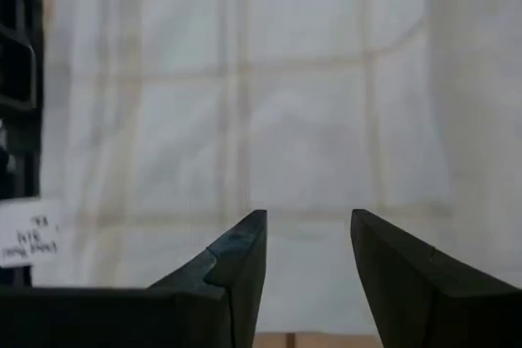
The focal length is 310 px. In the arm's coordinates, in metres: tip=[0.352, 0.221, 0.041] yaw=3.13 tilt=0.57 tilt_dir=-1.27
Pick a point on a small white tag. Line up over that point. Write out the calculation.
Small white tag: pixel (26, 232)
Spot straight below the gripper: (321, 226)
Gap right in the image ≈ -0.168 m
Gap up in the image ≈ -0.005 m
Image right, in the arm's axes = (cos(yaw), sin(yaw)) = (cos(3.13), sin(3.13)) = (-1.000, 0.012)
Image up, in the arm's axes = (-sin(yaw), cos(yaw)) = (-0.012, -1.000)
Move = gap right * image right + gap up * image up = -0.168 * (-1.000, 0.012) + (-0.005) * (-0.012, -1.000) = (0.168, 0.003) m
Target = tip + move = (0.352, 0.221) + (0.168, 0.003) = (0.520, 0.224) m
Length of the move = sqrt(0.168^2 + 0.003^2) = 0.168 m
Lined up already (within 0.02 m)? 0.168 >= 0.02, so no
